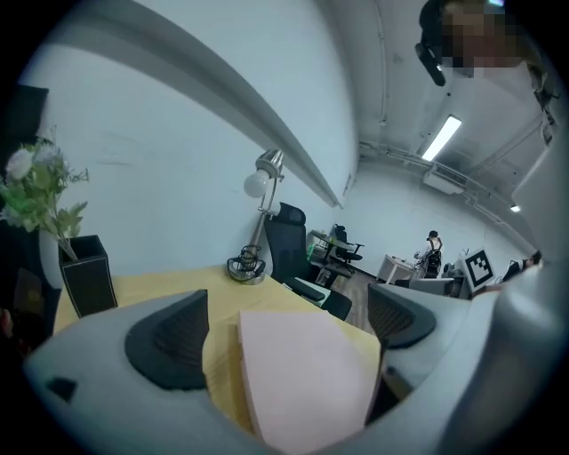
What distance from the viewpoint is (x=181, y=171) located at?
1.616 ft

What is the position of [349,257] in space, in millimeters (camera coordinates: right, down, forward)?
(1444, 743, 2918)

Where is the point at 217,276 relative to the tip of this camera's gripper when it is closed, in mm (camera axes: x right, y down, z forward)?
(-230, 110, 272)

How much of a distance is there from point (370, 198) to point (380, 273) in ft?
6.538

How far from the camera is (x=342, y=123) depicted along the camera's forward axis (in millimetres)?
1418

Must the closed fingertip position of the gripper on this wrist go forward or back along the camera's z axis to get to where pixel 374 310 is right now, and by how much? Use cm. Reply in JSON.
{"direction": "back", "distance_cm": 2.7}

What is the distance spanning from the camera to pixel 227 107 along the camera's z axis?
0.518 metres

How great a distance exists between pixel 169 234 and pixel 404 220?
4259 millimetres

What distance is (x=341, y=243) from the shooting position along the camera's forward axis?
7.249 feet

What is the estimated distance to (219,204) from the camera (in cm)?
73.4

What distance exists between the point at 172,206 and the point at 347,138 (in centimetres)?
229.9

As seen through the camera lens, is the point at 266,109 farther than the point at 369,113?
No

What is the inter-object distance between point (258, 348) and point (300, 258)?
1.044 meters

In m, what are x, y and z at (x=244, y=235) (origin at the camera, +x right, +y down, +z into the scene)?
(-0.331, 0.075, 1.013)

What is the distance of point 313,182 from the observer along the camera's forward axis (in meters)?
1.662

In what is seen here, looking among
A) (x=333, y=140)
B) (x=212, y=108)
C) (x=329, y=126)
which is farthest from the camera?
(x=333, y=140)

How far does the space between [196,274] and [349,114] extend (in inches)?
96.21

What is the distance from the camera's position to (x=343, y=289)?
2.096 m

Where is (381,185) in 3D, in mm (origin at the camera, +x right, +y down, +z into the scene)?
(2500, -1068, 3071)

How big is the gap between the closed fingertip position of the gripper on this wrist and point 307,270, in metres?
1.201

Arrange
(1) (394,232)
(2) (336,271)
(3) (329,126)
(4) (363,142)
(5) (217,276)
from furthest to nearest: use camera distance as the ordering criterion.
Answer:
(1) (394,232), (4) (363,142), (3) (329,126), (2) (336,271), (5) (217,276)

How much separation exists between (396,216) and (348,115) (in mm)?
2739

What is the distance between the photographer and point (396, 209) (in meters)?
2.904

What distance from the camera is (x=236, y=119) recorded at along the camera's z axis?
58.8 centimetres

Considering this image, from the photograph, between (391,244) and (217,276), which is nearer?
(217,276)

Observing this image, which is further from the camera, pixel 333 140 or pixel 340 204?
pixel 340 204

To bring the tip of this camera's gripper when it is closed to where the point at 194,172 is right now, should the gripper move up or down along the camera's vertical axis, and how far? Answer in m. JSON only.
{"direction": "up", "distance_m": 0.306}
